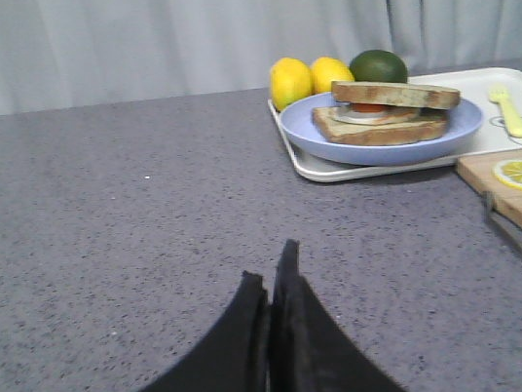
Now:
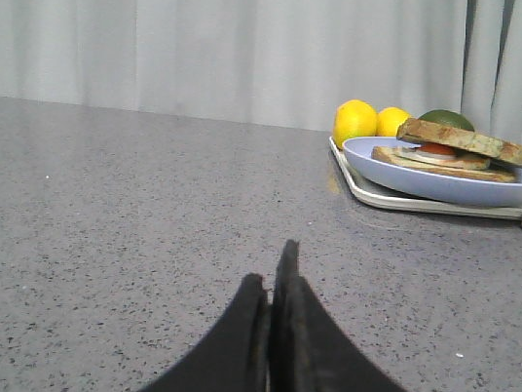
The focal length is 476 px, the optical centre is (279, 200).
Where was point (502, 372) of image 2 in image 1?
[439, 349]
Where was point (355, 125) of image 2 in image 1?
[290, 87]
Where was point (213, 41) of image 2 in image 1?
[129, 20]
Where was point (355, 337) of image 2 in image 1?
hidden
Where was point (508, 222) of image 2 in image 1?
[443, 170]
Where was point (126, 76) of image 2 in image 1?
[48, 75]
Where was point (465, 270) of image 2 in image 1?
[405, 240]
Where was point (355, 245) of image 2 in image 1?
[306, 235]
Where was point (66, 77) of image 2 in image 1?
out of view
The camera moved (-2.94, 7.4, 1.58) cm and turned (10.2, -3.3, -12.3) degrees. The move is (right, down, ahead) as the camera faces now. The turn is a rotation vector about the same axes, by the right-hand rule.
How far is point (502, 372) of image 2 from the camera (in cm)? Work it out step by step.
Same point in image 1: (439, 349)
Lens distortion: small
Without the rotation = (439, 349) rotated by (-10.2, 3.3, 12.3) degrees = (436, 491)
Shift in y = 491 - 372 = 119 px
Pixels from centre = 491 - 200 = 291 px
Depth = (focal length · move down - pixels from centre · move ahead) / shift = (476 · 7.4 - 291 · 1.58) / 119 = (3522.4 - 459.78) / 119 = 3062.62 / 119 = 25.7 cm
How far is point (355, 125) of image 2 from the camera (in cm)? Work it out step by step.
Same point in image 1: (290, 87)
Lens distortion: small
Without the rotation = (290, 87) rotated by (-10.2, 3.3, 12.3) degrees = (331, 181)
Shift in y = 181 - 125 = 56 px
Pixels from centre = 181 - 200 = -19 px
Depth = (focal length · move down - pixels from centre · move ahead) / shift = (476 · 7.4 - (-19) · 1.58) / 56 = (3522.4 - (-30.02)) / 56 = 3552.42 / 56 = 63.4 cm
